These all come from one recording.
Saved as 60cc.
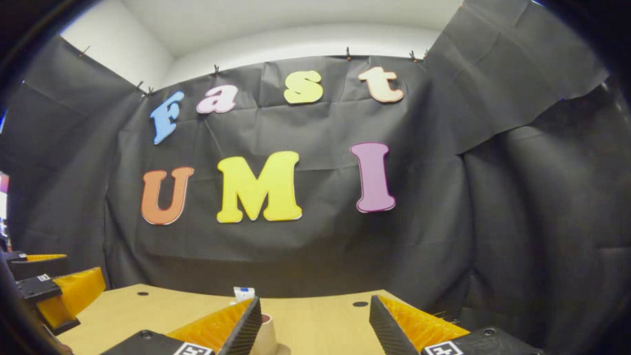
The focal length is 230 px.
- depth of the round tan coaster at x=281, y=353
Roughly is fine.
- 306 mm
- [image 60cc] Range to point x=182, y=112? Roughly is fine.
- 1081 mm
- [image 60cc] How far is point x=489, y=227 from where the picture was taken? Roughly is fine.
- 622 mm
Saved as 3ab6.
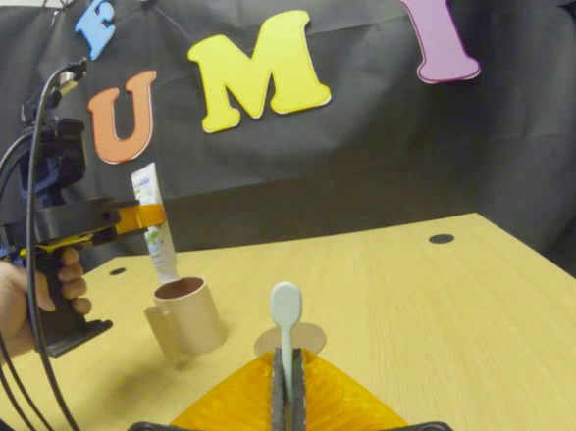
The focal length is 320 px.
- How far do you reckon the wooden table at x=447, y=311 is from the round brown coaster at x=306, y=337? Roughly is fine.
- 180 mm
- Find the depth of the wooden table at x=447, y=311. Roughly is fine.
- 339 mm
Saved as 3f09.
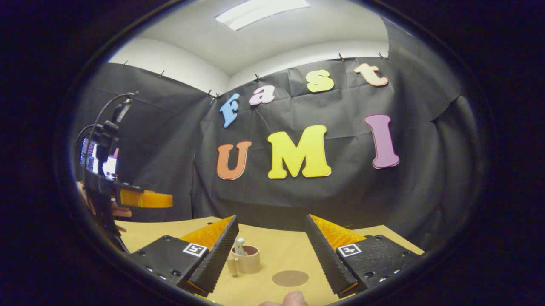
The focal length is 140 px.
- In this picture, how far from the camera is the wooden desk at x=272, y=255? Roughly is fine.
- 385 mm
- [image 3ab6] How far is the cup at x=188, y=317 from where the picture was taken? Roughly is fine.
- 338 mm
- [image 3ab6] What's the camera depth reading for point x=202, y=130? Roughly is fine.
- 808 mm
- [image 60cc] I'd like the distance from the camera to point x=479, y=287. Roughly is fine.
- 585 mm
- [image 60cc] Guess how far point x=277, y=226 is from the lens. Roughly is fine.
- 811 mm
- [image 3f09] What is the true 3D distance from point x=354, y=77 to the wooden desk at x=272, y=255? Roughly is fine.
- 1229 mm
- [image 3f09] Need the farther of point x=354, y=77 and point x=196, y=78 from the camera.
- Point x=196, y=78
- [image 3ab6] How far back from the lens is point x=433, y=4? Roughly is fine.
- 518 mm
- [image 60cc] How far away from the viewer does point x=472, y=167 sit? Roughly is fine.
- 744 mm
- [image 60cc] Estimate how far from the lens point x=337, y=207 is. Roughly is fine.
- 812 mm
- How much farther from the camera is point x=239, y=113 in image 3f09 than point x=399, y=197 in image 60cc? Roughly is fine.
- 280 mm
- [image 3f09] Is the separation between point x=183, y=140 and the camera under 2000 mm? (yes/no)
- Yes
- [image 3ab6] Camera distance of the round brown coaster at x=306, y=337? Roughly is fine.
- 360 mm
